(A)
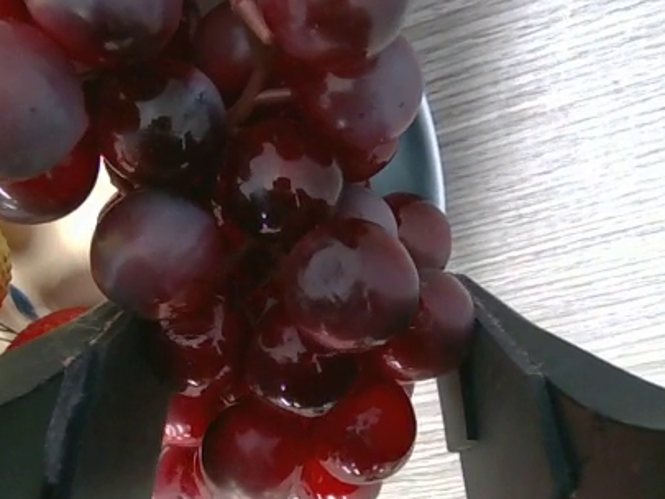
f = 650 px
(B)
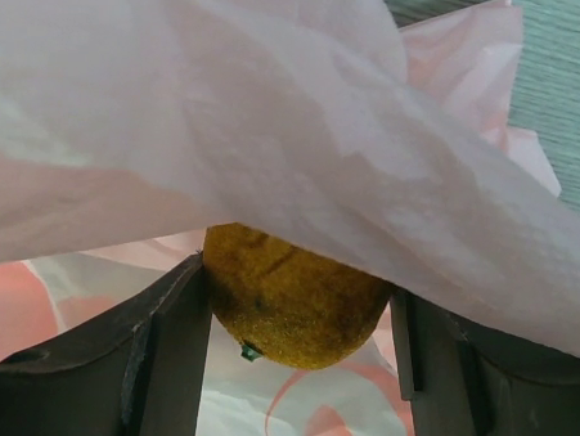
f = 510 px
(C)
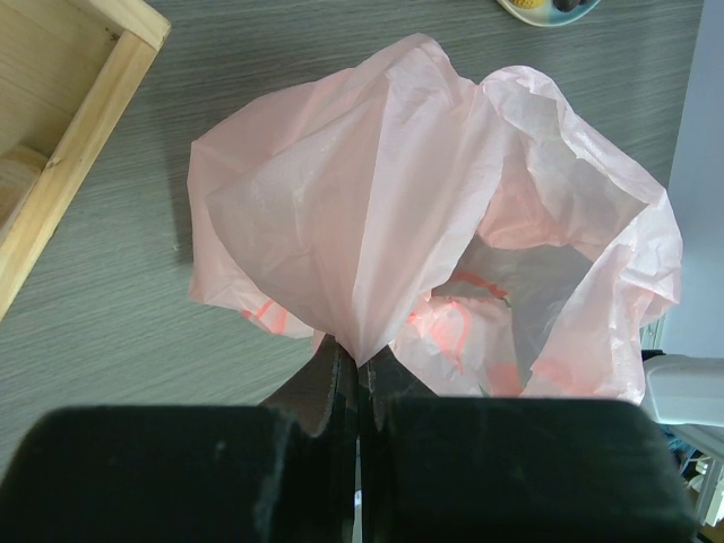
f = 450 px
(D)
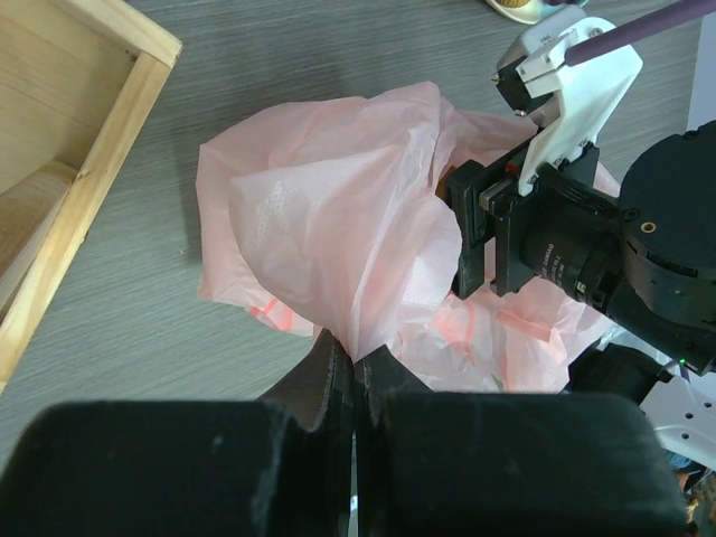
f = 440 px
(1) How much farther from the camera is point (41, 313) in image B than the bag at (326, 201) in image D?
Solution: 67mm
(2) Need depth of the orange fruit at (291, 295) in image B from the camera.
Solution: 121mm
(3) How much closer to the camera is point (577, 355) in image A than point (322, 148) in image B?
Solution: 38mm
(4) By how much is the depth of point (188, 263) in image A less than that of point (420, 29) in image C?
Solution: 249mm
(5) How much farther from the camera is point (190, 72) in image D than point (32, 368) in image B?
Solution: 227mm
